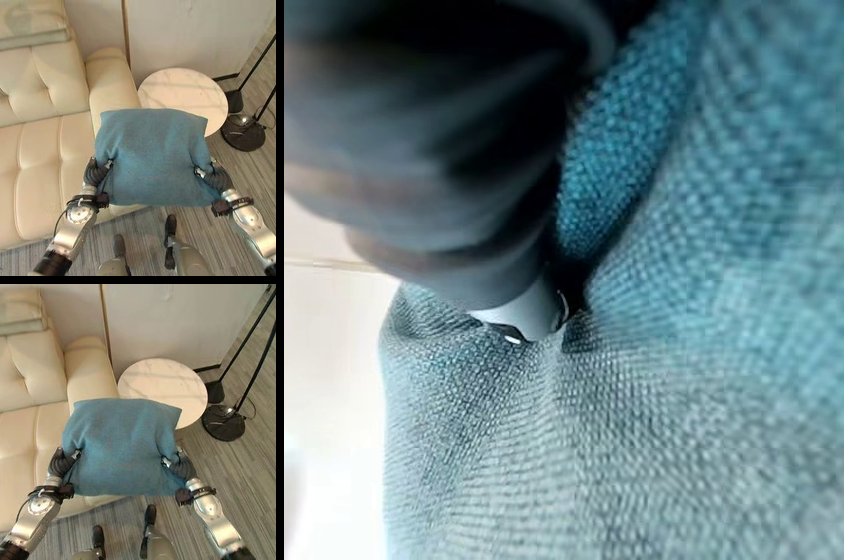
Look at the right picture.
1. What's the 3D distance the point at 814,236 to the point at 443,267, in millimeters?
Approximately 72 millimetres.
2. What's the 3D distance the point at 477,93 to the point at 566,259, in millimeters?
Approximately 49 millimetres.
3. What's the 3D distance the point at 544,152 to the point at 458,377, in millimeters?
Approximately 71 millimetres.
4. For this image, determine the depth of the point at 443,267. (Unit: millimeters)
Approximately 86 millimetres.
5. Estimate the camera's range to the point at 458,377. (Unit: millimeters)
Approximately 111 millimetres.
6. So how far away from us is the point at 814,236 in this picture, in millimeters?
Approximately 58 millimetres.
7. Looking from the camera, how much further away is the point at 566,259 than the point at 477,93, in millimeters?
Approximately 39 millimetres.
